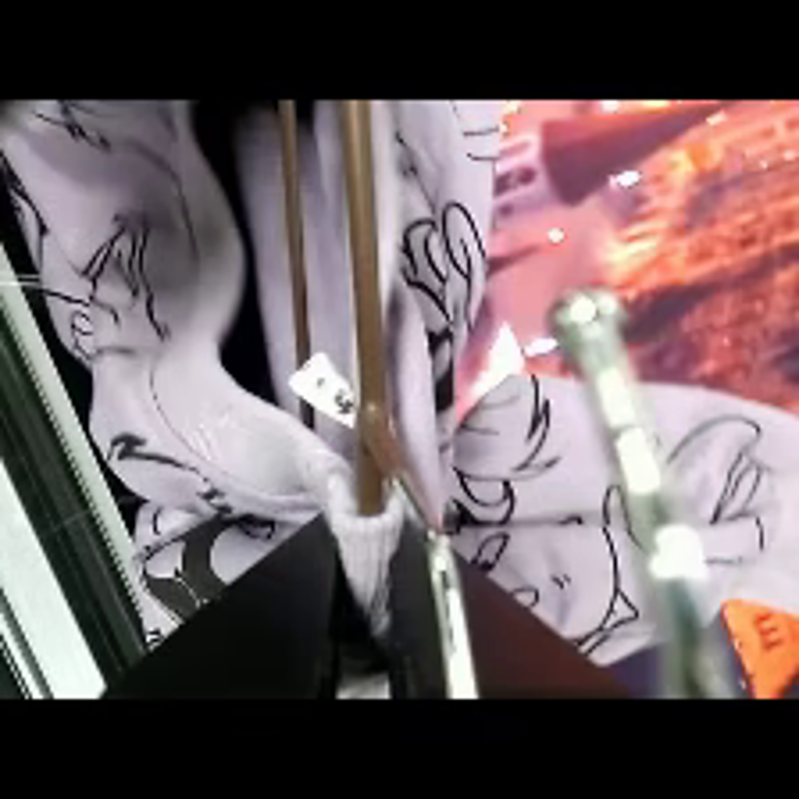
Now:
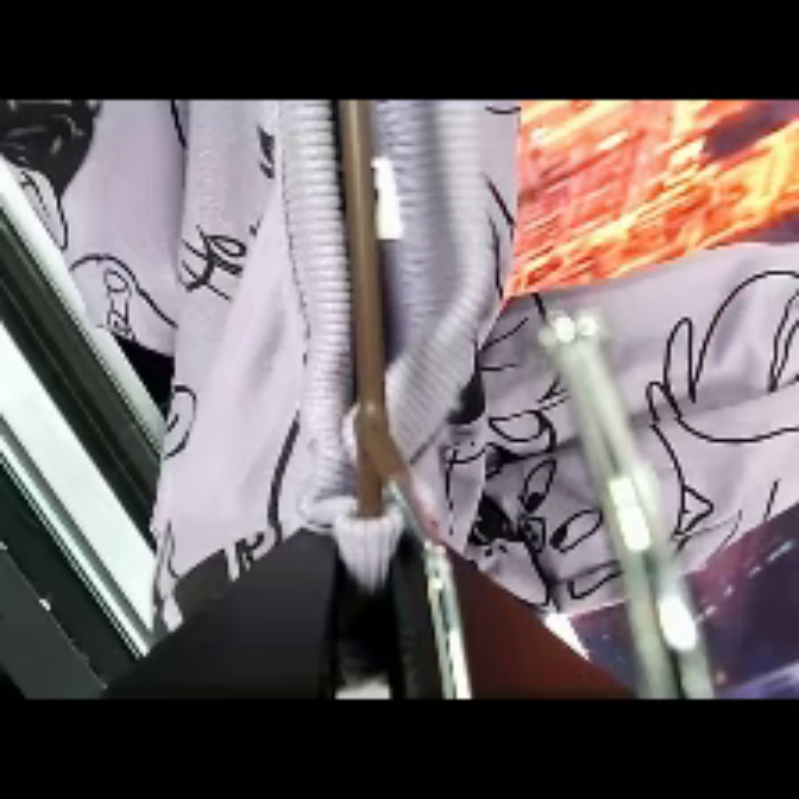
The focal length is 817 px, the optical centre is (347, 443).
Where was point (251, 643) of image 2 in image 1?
on the gripper
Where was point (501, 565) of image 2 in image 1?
hidden
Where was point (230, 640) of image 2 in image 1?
on the gripper
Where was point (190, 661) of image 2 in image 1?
on the gripper
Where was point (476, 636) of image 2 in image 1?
on the gripper
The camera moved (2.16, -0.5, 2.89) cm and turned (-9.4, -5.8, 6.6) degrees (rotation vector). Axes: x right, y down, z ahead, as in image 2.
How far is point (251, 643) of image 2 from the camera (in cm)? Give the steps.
Match in image 1: it moves with the camera, so can't triangulate
Estimated depth ≈ 10.4 cm
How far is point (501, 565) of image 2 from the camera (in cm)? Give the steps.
Match in image 1: hidden, so can't triangulate
Estimated depth ≈ 35.6 cm
